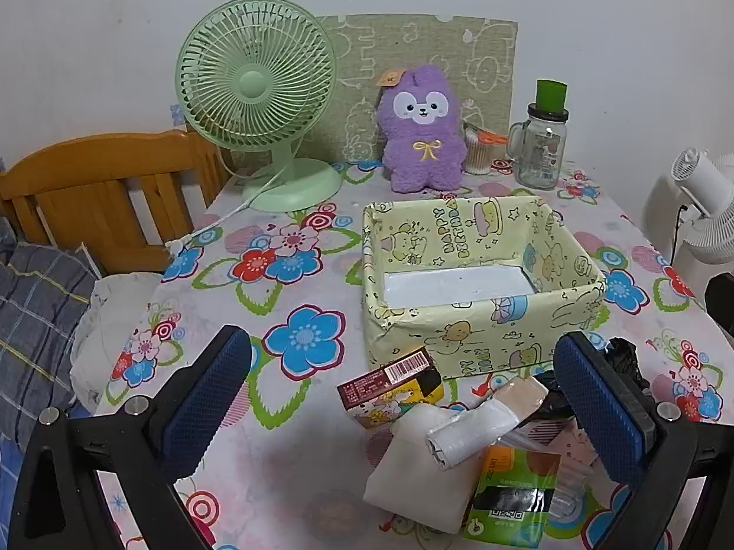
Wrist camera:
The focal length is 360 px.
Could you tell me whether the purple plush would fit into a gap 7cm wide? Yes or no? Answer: no
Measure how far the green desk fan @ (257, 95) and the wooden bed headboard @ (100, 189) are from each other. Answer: around 59.3cm
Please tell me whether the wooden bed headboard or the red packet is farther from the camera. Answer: the wooden bed headboard
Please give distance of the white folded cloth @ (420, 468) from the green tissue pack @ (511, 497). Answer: around 6.7cm
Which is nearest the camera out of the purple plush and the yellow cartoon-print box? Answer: the yellow cartoon-print box
